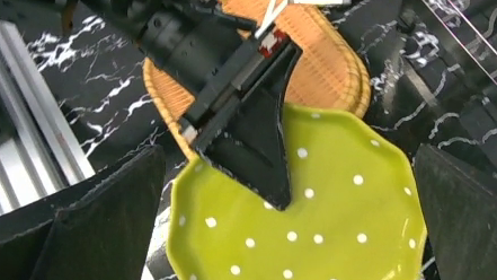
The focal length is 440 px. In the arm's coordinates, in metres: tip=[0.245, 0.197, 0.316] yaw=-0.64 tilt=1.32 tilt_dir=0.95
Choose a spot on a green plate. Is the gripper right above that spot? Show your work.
Green plate: pixel (305, 279)
Spot straight below the gripper: (320, 244)
Error right in the image ≈ -0.013 m
Error up in the image ≈ -0.025 m
Image right, in the arm's axes = (cos(yaw), sin(yaw)) = (cos(-0.64), sin(-0.64)) = (0.802, -0.597)
Image up, in the arm's axes = (-sin(yaw), cos(yaw)) = (0.597, 0.802)
Move = error right × image right + error up × image up = -0.013 × (0.802, -0.597) + (-0.025) × (0.597, 0.802) = (-0.025, -0.012) m
New position = tip + move = (0.245, 0.197) + (-0.025, -0.012) = (0.220, 0.185) m
Length of the move = √((-0.025)² + (-0.012)²) = 0.028 m
Lined up (within 0.02 m)? 0.028 ≥ 0.02, so no
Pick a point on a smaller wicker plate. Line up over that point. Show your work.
Smaller wicker plate: pixel (330, 79)
Spot straight below the gripper: (320, 244)
Error right in the image ≈ 0.014 m
Error up in the image ≈ 0.174 m
Image right, in the arm's axes = (cos(yaw), sin(yaw)) = (cos(-0.64), sin(-0.64)) = (0.802, -0.597)
Image up, in the arm's axes = (-sin(yaw), cos(yaw)) = (0.597, 0.802)
Move = error right × image right + error up × image up = 0.014 × (0.802, -0.597) + 0.174 × (0.597, 0.802) = (0.115, 0.131) m
New position = tip + move = (0.245, 0.197) + (0.115, 0.131) = (0.360, 0.328) m
Length of the move = √(0.115² + 0.131²) = 0.174 m
Lined up to begin with (within 0.02 m)? 0.174 ≥ 0.02, so no
